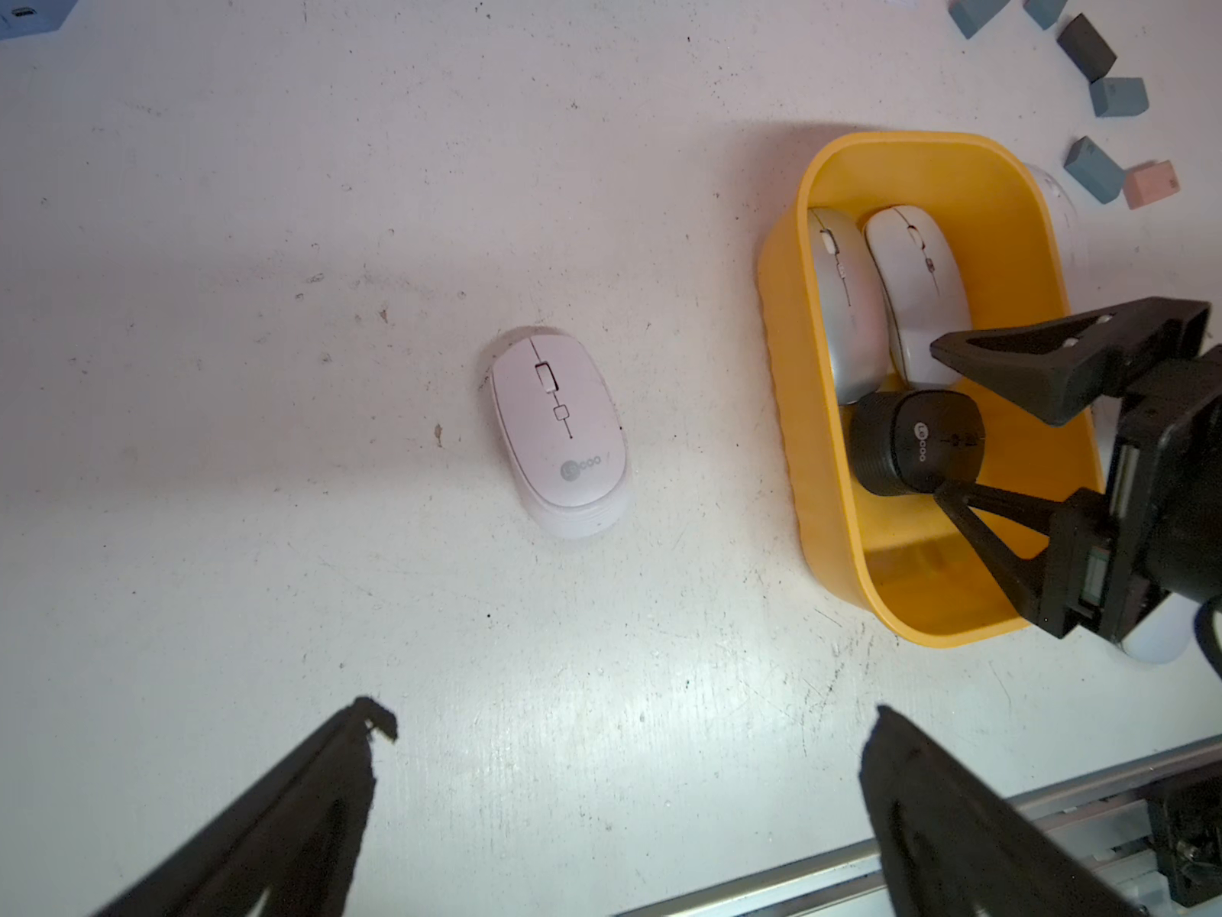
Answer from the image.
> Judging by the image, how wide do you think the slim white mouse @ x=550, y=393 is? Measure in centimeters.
5.6cm.
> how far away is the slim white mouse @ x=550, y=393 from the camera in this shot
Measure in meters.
0.253m.
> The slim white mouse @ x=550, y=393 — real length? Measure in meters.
0.099m.
